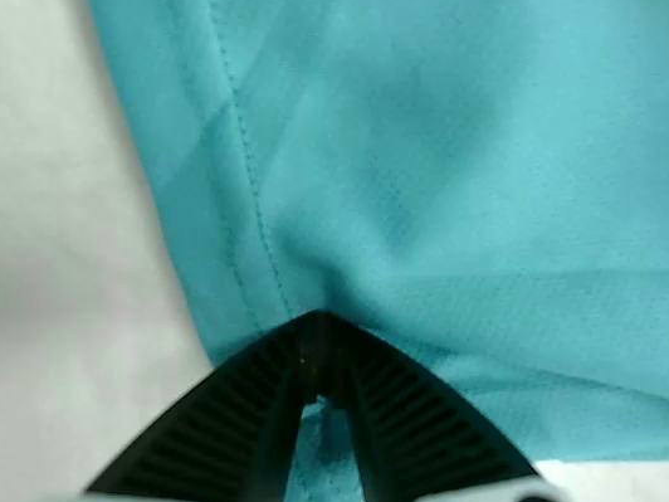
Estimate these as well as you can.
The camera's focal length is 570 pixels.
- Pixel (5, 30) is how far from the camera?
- About 10 centimetres
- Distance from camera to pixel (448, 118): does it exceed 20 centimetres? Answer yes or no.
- No
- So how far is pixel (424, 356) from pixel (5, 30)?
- About 10 centimetres
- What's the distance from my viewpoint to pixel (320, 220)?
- About 11 centimetres
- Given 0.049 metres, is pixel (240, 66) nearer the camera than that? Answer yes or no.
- No
